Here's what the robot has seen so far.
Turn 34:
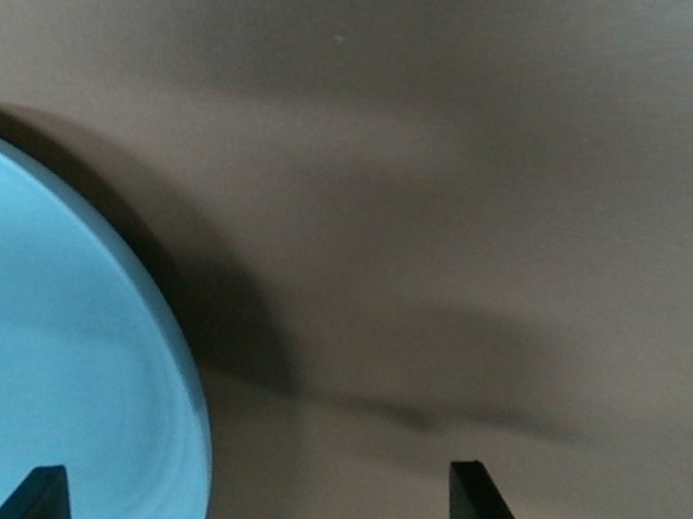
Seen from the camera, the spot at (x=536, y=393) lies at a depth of 17.6 centimeters.
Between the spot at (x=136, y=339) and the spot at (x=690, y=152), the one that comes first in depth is the spot at (x=690, y=152).
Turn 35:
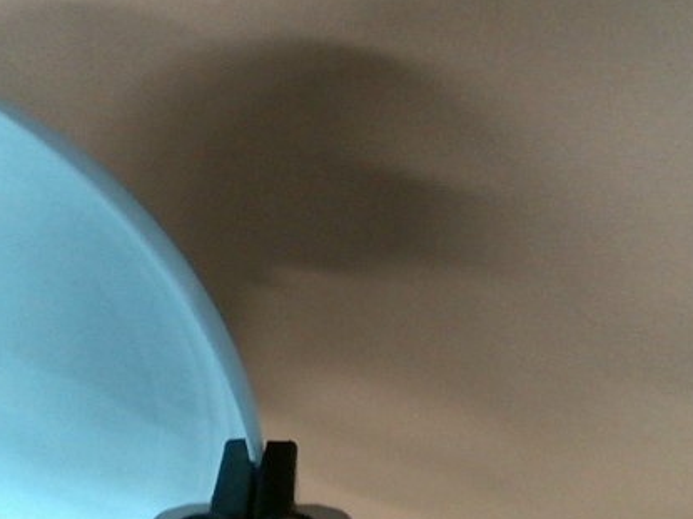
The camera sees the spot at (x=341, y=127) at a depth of 20.7 centimeters.
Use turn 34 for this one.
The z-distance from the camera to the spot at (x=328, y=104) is 15.7 centimeters.
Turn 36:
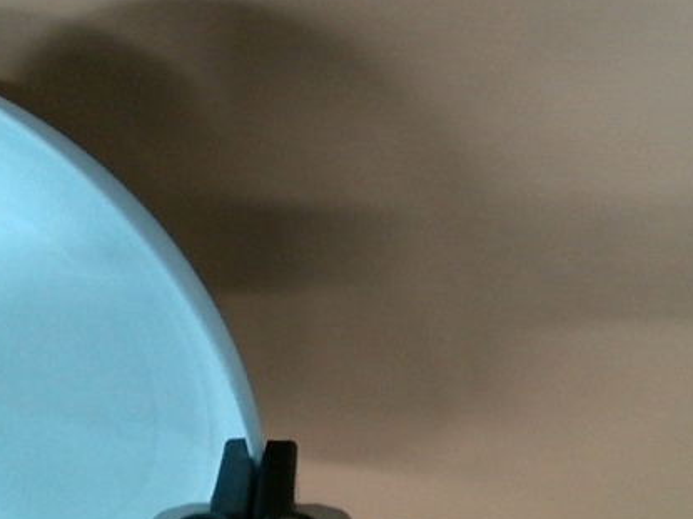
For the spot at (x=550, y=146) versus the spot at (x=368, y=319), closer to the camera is the spot at (x=550, y=146).
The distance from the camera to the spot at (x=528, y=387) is 24.2 centimeters.
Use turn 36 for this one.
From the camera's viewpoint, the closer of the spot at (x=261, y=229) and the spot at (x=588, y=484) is the spot at (x=261, y=229).
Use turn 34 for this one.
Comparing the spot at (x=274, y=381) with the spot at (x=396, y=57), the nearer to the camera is the spot at (x=396, y=57).
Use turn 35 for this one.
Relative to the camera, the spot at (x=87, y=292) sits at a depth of 17.6 centimeters.
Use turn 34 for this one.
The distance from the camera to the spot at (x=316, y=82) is 15.6 centimeters.
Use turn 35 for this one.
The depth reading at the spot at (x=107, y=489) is 20.4 centimeters.
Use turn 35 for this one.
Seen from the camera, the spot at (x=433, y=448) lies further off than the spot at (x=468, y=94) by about 8.1 centimeters.
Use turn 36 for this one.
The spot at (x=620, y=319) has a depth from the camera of 21.9 centimeters.
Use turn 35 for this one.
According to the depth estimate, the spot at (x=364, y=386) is 26.4 centimeters from the camera.
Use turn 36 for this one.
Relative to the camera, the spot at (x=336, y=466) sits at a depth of 28.4 centimeters.
